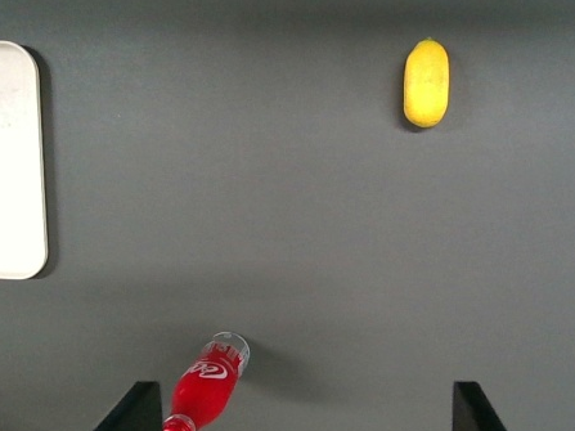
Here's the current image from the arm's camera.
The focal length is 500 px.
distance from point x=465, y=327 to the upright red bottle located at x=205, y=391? 29.9 centimetres
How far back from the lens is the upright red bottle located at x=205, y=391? 47.0 centimetres
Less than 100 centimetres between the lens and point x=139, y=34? Yes
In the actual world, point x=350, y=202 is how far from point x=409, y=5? 22.1 centimetres
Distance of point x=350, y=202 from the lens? 55.6 centimetres
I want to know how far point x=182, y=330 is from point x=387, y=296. 24.5 centimetres
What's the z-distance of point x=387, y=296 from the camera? 56.5 centimetres
